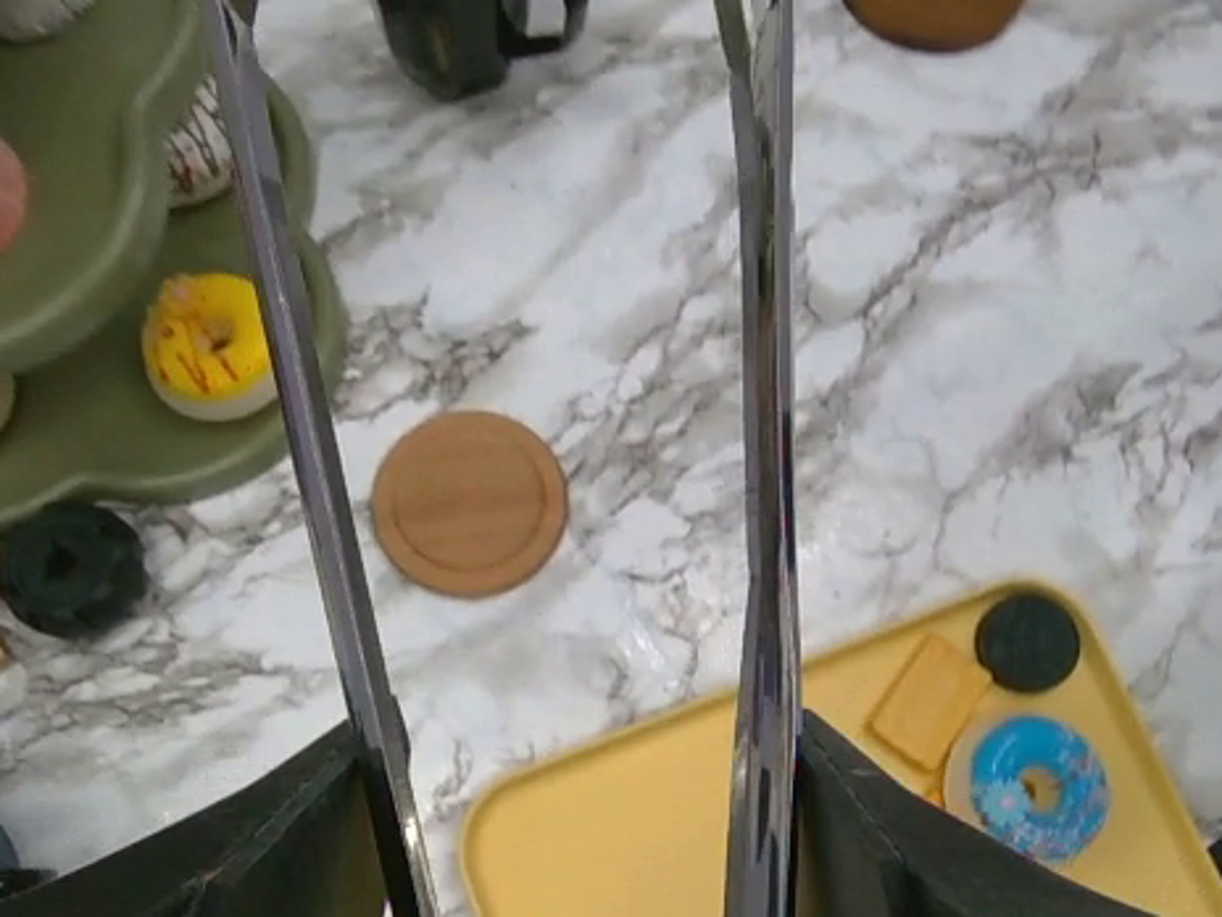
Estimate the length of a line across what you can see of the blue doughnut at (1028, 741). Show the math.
Real span ≈ 6.1 cm
Edge pixels: (981, 743), (1099, 832)
Apparent span = √((1099 - 981)² + (832 - 743)²) = 148 px
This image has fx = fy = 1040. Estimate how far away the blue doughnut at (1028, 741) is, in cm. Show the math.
Depth = focal length · real span / apparent span = 1040 · 6.1 / 148 = 42.9 cm
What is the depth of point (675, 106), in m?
0.547
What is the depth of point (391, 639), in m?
0.467
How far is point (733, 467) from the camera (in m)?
0.498
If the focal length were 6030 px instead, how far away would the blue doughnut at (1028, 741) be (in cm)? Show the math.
Depth = focal length · real span / apparent span = 6030 · 6.1 / 148 = 248.5 cm
